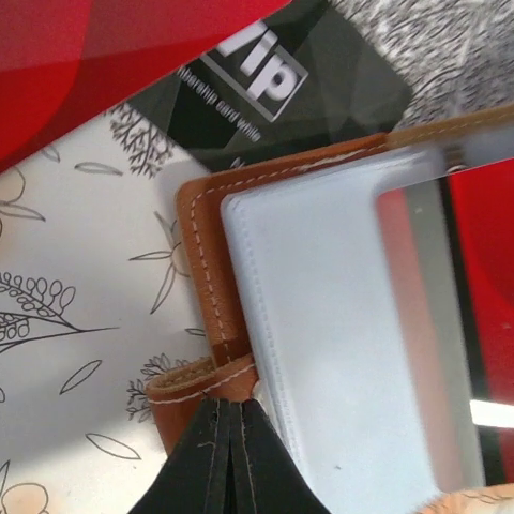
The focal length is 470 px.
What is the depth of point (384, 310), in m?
0.109
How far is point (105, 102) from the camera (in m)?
0.100
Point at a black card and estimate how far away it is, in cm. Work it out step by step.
Position in the image: (295, 90)
Endpoints: (234, 34), (301, 150)
Apparent size = sqrt((301 - 234)^2 + (150 - 34)^2) = 134 px
Real size ≈ 3.1 cm
Depth = focal length * real size / apparent size = 470 * 3.1 / 134 = 10.9 cm
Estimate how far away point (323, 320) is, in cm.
10.6
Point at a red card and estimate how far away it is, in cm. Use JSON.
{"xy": [11, 69], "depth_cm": 9.3}
